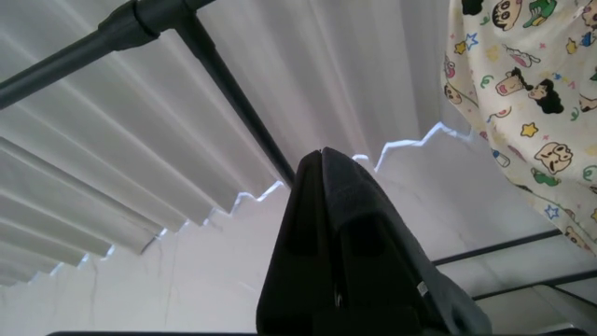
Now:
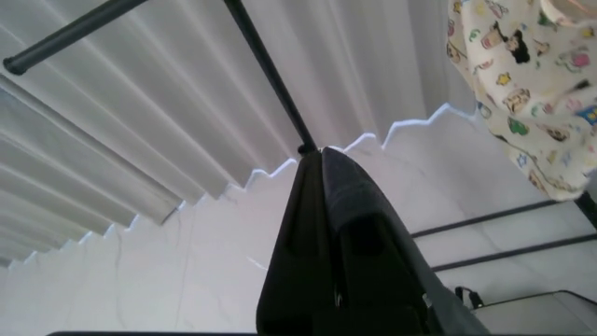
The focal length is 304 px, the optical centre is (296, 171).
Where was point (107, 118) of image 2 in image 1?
[74, 148]
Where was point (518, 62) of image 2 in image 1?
[546, 111]
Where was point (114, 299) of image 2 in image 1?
out of view
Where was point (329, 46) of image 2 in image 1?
[319, 68]
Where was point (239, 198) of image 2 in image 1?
[224, 224]
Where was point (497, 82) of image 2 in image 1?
[521, 133]
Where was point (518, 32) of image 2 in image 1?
[547, 81]
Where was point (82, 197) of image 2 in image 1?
[51, 229]
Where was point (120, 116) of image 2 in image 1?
[89, 145]
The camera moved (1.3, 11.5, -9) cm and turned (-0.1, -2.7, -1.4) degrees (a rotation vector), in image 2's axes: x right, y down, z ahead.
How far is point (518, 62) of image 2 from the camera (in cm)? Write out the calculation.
In image 1: (546, 111)
Lens distortion: small
Corrected for the turn = (546, 111) rotated by (0.1, 2.7, 1.4) degrees = (573, 115)
Disparity in x = 573 - 518 = 55 px
Pixels from centre = 573 - 296 = 277 px
Depth = (focal length · move right - pixels from centre · move ahead) / disparity = (304 · 1.3 - 277 · (-9)) / 55 = (395.2 - (-2493)) / 55 = 2888.2 / 55 = 52.5 cm
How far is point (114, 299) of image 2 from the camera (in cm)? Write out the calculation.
In image 1: out of view, so can't triangulate
Estimated depth ≈ 161.6 cm
